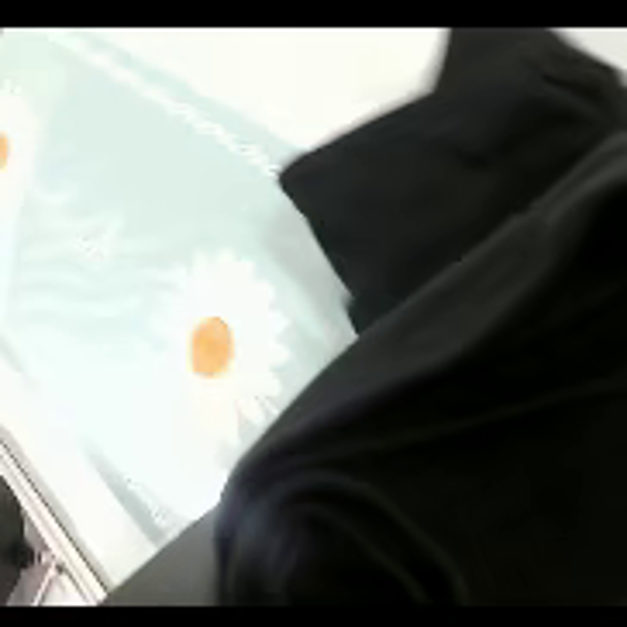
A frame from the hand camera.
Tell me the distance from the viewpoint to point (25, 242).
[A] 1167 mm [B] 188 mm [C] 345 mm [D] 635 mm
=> D
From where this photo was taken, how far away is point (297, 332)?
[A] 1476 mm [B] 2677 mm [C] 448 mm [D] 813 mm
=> C
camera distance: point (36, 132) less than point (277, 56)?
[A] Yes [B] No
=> B
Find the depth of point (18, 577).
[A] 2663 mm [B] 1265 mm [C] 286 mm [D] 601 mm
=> D
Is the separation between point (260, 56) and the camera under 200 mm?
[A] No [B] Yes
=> A
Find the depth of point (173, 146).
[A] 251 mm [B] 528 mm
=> B
